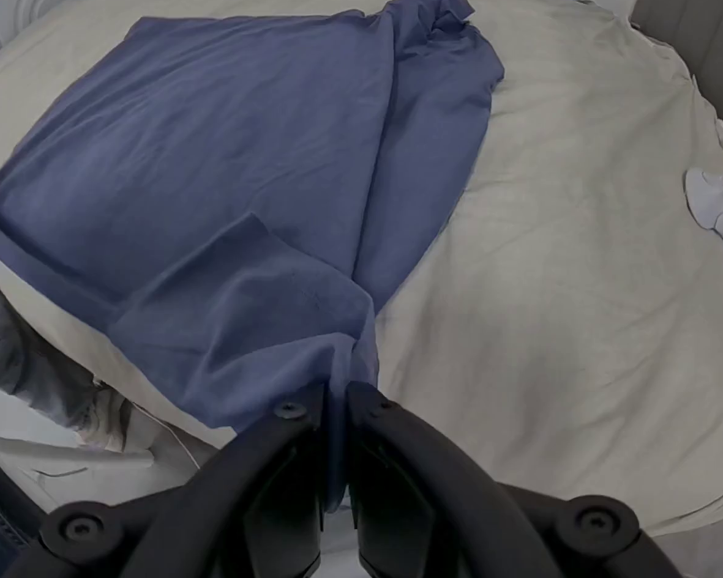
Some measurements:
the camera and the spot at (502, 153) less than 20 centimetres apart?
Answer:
no
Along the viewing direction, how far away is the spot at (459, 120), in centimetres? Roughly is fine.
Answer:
It's about 29 centimetres away.
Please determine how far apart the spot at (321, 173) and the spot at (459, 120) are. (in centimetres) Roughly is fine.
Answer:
About 14 centimetres.
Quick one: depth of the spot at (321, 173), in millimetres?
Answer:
The depth is 251 millimetres.
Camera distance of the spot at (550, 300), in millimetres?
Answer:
216 millimetres or so.
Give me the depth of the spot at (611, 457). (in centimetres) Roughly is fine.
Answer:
I'd estimate 17 centimetres.
